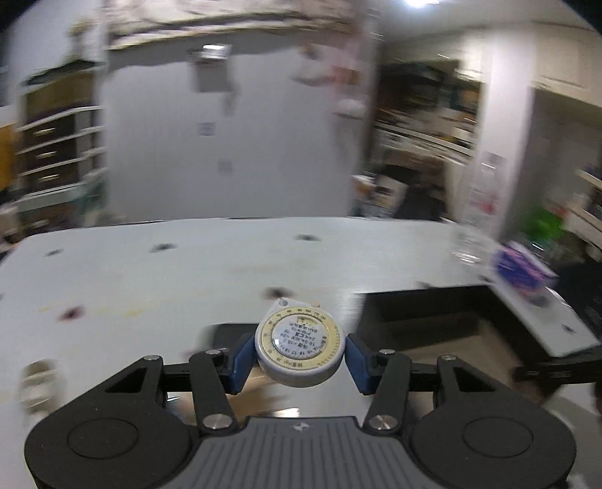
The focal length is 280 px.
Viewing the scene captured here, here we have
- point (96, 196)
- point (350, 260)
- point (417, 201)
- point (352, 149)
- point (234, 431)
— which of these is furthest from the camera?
point (417, 201)

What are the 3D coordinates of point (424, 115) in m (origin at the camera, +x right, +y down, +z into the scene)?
(1.411, -1.821, 2.601)

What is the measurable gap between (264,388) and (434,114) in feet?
10.704

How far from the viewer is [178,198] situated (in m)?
1.091

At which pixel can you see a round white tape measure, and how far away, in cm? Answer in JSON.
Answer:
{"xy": [300, 348], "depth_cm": 12.8}

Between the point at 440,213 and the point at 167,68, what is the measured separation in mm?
1443

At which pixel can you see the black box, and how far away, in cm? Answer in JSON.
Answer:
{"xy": [425, 305], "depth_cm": 29.8}

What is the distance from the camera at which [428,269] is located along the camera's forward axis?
45.7cm

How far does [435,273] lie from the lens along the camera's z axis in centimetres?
45.0

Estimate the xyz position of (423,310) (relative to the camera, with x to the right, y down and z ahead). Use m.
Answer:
(0.143, 0.041, 0.302)

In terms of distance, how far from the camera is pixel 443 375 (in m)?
0.080

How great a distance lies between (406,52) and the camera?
6.928 ft

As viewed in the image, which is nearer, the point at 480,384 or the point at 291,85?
the point at 480,384

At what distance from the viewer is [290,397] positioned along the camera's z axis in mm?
243

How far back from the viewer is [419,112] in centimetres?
266.4

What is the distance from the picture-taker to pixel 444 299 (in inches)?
11.80

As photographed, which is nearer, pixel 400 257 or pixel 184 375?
pixel 184 375

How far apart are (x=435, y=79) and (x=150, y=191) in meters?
2.817

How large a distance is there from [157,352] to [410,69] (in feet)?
10.323
